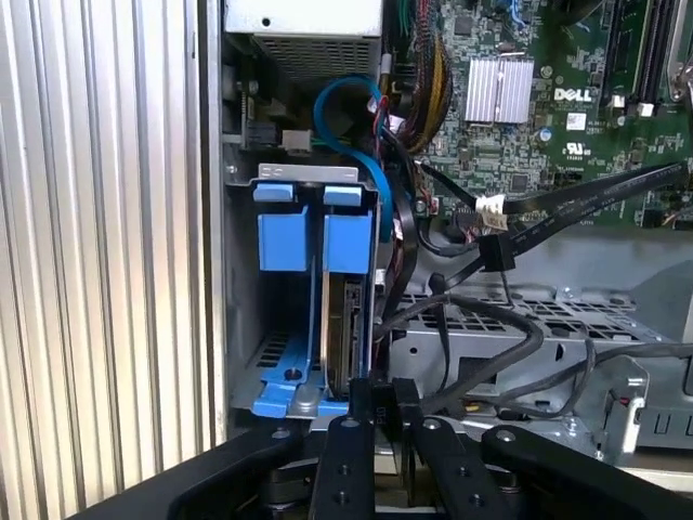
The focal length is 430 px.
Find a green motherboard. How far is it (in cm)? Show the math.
Position in the image: (574, 140)
Endpoints: (557, 28), (557, 187)
Size in the image = 187 - 28 = 159 px
Real size ≈ 10.9 cm
Depth = focal length * real size / size in the image = 430 * 10.9 / 159 = 29.5 cm
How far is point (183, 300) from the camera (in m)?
0.37
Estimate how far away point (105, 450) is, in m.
0.40
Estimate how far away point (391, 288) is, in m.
0.25
